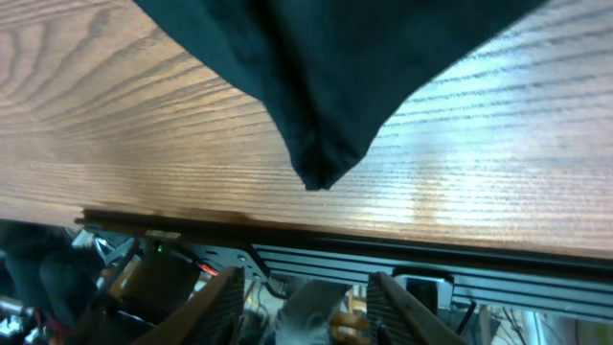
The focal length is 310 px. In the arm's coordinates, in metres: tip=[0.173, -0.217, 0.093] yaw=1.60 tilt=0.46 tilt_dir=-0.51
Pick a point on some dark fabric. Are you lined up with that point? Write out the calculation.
Dark fabric: pixel (330, 57)
Going straight down, the gripper lands at: (356, 98)
Offset right in the picture ≈ -0.014 m
Offset up in the picture ≈ 0.019 m
Picture right, in the arm's axes = (cos(yaw), sin(yaw)) = (cos(1.60), sin(1.60)) = (-0.029, 1.000)
Picture up, in the arm's axes = (-sin(yaw), cos(yaw)) = (-1.000, -0.029)
Move = offset right * picture right + offset up * picture up = -0.014 * (-0.029, 1.000) + 0.019 * (-1.000, -0.029) = (-0.019, -0.015) m
Target = tip + move = (0.173, -0.217) + (-0.019, -0.015) = (0.154, -0.232) m
Distance to move = sqrt((-0.019)^2 + (-0.015)^2) = 0.024 m
Lined up (within 0.02 m)? 0.024 >= 0.02, so no
